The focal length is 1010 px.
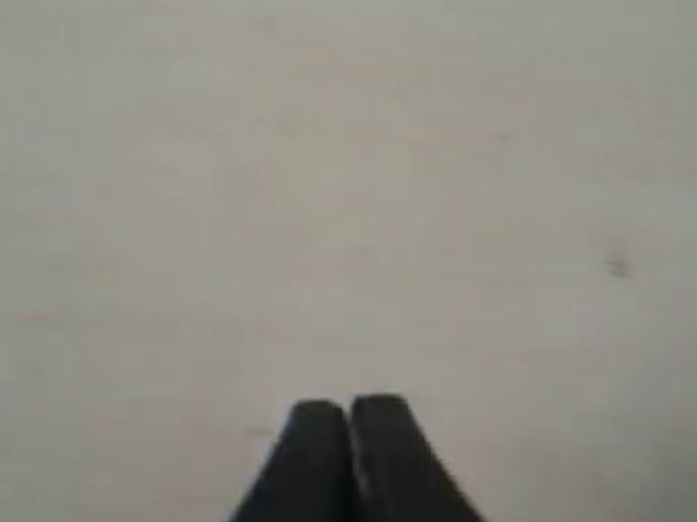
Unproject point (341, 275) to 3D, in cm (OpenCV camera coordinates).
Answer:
(-0.1, 0.3, 20.4)

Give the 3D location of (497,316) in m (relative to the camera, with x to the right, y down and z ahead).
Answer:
(0.030, 0.011, 0.208)

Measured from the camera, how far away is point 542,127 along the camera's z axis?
22.4 cm

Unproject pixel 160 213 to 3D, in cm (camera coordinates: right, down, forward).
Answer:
(-3.8, -0.9, 20.1)

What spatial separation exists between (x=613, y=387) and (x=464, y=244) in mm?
42

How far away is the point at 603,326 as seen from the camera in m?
0.212

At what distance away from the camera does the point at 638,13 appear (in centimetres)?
23.8

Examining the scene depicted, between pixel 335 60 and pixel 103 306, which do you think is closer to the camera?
pixel 103 306

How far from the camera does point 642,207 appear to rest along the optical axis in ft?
0.730

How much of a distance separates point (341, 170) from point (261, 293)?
0.032 metres

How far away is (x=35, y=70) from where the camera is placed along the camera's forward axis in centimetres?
20.6

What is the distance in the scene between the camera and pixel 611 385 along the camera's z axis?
209mm

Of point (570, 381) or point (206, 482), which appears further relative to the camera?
point (570, 381)

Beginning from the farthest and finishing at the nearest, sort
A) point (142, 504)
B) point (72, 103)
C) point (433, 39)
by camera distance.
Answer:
point (433, 39)
point (72, 103)
point (142, 504)

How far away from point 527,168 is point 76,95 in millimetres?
97

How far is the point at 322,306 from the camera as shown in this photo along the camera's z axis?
7.94 inches

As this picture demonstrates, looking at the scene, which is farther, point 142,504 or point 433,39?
point 433,39

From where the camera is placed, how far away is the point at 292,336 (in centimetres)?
19.9

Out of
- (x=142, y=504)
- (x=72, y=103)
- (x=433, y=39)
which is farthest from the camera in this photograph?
(x=433, y=39)

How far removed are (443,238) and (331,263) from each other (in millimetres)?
25

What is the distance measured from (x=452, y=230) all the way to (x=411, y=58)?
0.135ft

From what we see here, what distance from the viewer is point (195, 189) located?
0.670 feet
